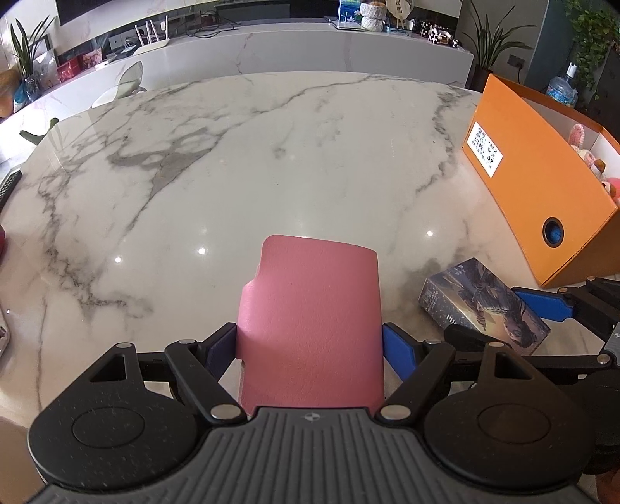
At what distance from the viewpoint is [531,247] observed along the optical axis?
22.2 cm

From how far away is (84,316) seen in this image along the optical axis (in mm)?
184

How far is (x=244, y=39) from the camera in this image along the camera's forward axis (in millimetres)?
1086

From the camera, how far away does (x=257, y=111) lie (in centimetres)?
35.6

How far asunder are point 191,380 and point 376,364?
0.292 feet

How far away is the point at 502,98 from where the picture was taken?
225 millimetres

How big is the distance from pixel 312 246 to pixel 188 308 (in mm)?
106

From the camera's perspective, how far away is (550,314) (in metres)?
0.145

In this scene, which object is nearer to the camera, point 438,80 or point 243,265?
point 243,265

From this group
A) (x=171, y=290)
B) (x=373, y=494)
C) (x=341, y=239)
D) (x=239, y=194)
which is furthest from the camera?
(x=239, y=194)

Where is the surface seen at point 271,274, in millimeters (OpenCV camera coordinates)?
(-21, 8, 150)

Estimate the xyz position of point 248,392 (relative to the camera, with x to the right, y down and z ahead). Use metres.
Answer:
(-0.028, 0.060, 0.119)

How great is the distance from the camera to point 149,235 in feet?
0.764

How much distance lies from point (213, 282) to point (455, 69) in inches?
71.21

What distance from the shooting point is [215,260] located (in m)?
0.220

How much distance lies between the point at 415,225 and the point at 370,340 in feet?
0.482

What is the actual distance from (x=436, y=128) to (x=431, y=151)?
71mm

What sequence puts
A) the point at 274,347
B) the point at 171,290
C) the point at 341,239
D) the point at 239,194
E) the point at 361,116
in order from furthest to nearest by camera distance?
the point at 361,116
the point at 239,194
the point at 341,239
the point at 171,290
the point at 274,347

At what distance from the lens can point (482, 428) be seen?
0.047 m

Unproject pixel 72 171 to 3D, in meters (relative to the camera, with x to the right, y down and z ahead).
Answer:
(-0.344, -0.126, 0.295)

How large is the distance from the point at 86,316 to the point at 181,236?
0.112 meters

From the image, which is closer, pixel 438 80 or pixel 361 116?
pixel 361 116

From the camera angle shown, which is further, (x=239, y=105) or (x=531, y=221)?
(x=239, y=105)
